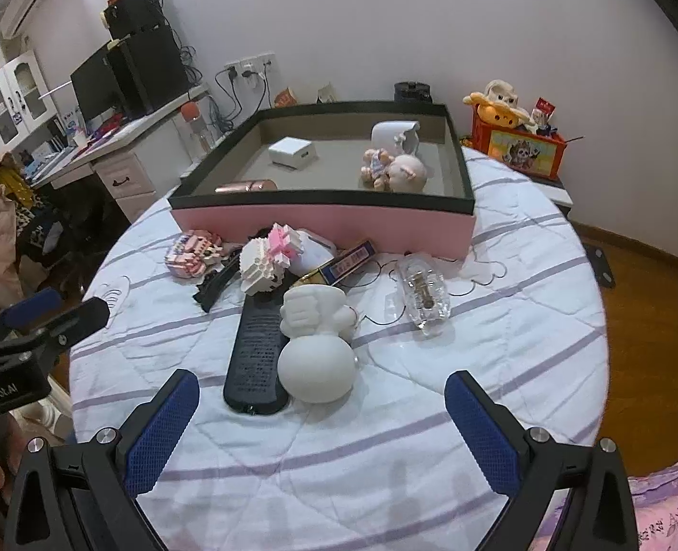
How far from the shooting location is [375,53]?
2.900 feet

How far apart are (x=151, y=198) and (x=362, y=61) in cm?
98.7

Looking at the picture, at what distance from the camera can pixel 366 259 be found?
0.755 ft

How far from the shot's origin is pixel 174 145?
988 mm

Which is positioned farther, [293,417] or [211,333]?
[211,333]

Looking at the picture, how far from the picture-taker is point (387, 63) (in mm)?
906

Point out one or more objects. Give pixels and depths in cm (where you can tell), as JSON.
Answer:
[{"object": "black remote", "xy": [259, 350], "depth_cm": 19.5}, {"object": "clear bottle", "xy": [424, 292]}, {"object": "toy box", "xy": [521, 146], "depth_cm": 78.7}, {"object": "small doll", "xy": [392, 169], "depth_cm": 26.2}, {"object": "white cup", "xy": [395, 135], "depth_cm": 29.9}]

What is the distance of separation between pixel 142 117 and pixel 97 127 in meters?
0.892

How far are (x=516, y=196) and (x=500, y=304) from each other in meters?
0.154

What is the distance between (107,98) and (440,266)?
176.1 cm

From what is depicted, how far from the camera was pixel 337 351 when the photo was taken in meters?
0.160

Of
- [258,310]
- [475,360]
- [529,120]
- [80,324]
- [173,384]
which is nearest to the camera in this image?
[173,384]

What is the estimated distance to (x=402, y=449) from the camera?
5.78 inches

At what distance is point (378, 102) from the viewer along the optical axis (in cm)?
35.7

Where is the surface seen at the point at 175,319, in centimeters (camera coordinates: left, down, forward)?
(14.3, 3.7, 22.8)

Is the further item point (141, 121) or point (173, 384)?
point (141, 121)

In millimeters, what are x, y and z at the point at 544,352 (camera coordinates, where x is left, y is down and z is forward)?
(-150, 53, 170)

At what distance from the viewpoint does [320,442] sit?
0.155 metres
